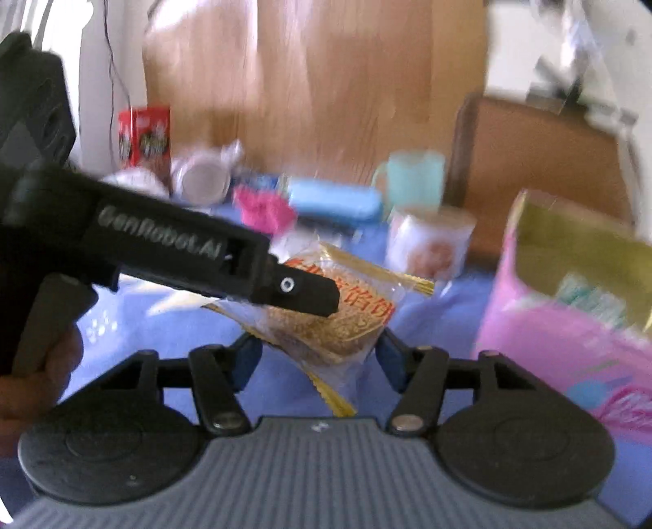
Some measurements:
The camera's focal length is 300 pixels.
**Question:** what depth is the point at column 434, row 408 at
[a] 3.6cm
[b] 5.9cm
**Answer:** [b]

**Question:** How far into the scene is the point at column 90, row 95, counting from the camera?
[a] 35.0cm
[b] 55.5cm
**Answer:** [b]

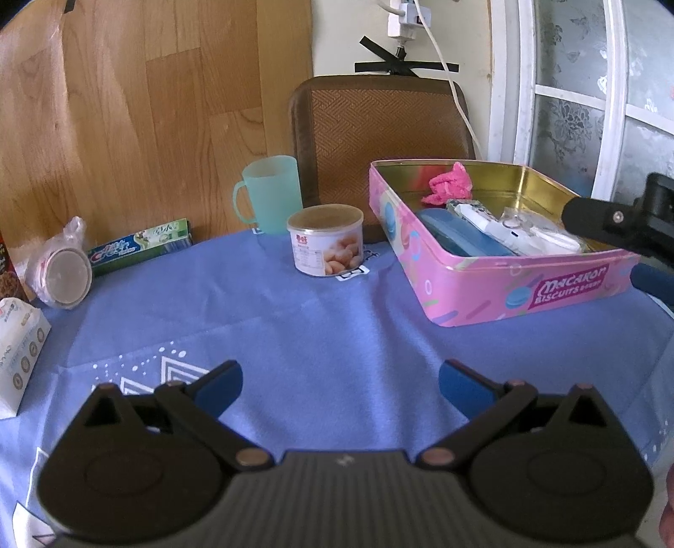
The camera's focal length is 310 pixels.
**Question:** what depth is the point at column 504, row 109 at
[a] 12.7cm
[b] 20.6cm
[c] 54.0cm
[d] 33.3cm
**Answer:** [c]

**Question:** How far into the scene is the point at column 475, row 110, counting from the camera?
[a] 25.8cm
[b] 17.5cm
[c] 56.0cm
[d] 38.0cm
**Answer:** [c]

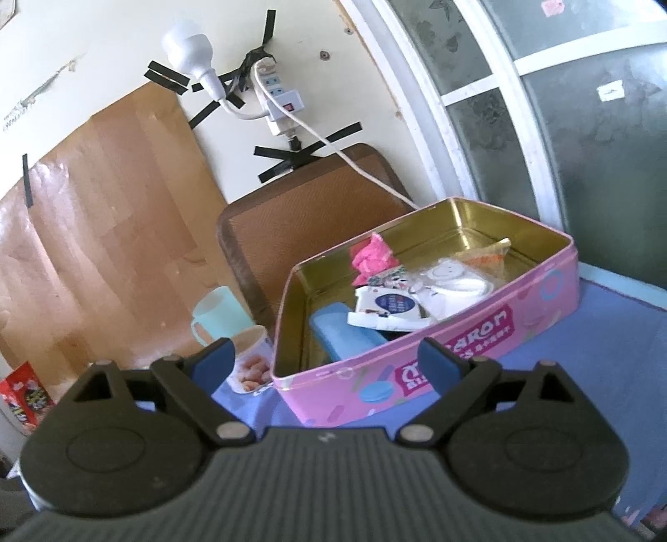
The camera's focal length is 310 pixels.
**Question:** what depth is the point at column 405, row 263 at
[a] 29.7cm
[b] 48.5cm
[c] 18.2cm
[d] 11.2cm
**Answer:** [b]

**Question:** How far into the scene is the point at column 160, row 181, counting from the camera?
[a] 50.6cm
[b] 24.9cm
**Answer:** [a]

